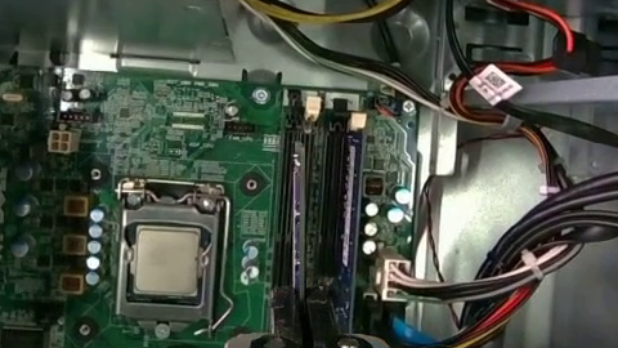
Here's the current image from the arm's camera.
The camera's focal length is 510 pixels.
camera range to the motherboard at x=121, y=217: 24.2 cm
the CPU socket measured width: 4.8 cm
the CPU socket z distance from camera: 24.2 cm
